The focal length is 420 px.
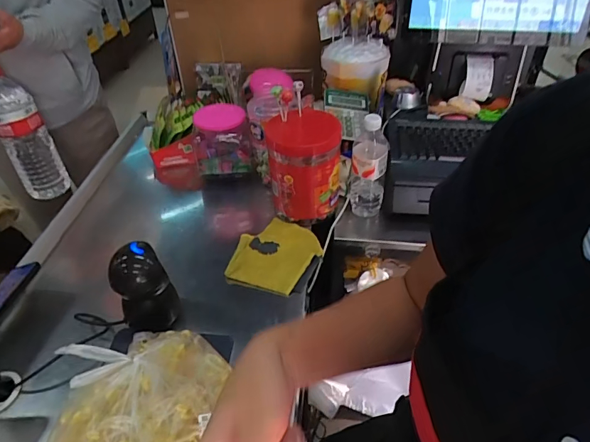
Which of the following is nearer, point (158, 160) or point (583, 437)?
point (583, 437)

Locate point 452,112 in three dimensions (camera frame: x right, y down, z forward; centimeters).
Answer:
(35.4, -24.4, 94.6)

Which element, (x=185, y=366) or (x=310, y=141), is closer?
(x=185, y=366)

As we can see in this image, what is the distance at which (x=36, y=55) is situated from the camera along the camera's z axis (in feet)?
3.191

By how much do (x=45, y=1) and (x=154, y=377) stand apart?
0.997 m

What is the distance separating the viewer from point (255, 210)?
1.049 m

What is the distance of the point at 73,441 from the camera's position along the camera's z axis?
0.488 meters

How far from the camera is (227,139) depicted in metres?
0.946

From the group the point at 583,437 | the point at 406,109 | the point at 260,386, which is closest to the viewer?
the point at 583,437

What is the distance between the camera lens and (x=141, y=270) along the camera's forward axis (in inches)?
25.54

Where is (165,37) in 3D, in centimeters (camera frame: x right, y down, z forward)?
(-33.6, -47.8, 109.6)

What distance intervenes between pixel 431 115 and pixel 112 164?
865mm

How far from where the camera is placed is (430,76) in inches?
38.80

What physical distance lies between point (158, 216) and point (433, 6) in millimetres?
990

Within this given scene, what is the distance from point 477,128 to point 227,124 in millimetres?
564

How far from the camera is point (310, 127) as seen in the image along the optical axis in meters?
0.811

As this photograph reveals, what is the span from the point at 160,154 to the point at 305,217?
0.421m

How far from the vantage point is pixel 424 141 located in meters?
0.889

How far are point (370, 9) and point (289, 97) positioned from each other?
12.42 inches

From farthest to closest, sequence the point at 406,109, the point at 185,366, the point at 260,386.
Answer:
1. the point at 406,109
2. the point at 185,366
3. the point at 260,386

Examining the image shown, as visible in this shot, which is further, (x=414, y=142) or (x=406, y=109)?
(x=406, y=109)

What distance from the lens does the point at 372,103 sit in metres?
1.018

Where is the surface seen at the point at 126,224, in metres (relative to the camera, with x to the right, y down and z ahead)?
(-0.540, 0.013, 1.347)
